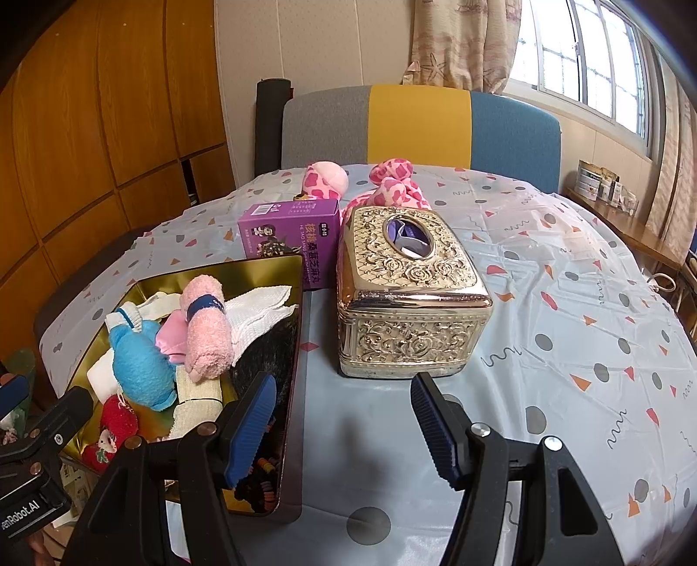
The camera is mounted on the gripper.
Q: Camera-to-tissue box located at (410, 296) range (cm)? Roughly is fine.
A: 18 centimetres
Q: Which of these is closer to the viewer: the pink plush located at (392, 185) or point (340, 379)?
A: Point (340, 379)
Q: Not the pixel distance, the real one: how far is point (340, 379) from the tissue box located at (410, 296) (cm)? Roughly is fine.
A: 11 centimetres
